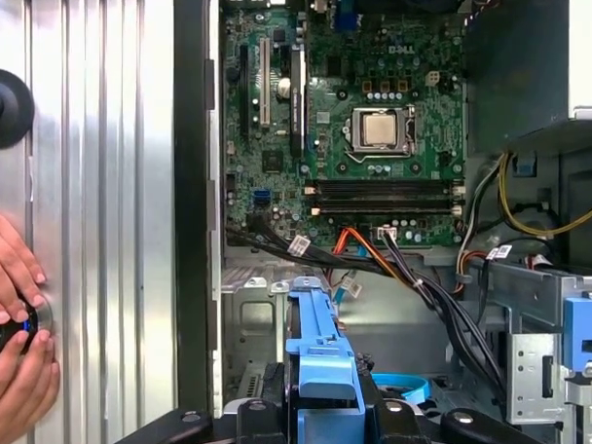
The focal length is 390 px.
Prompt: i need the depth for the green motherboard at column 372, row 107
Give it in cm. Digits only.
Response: 39.3

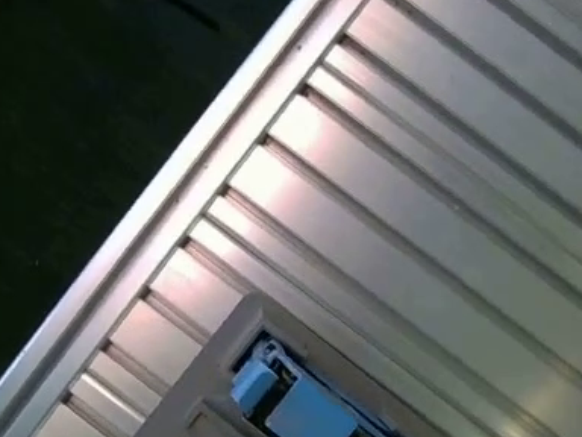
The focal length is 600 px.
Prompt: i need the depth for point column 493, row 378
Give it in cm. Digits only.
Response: 36.3

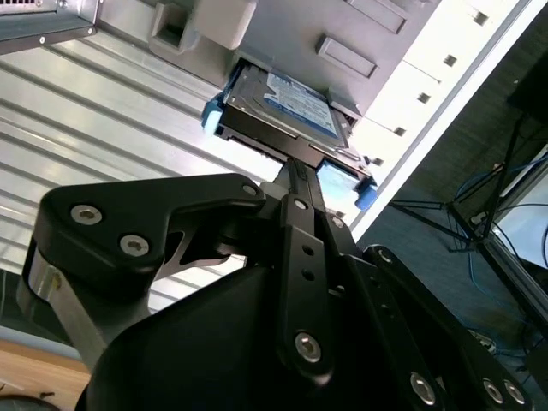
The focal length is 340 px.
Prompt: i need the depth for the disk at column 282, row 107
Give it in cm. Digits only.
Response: 23.0

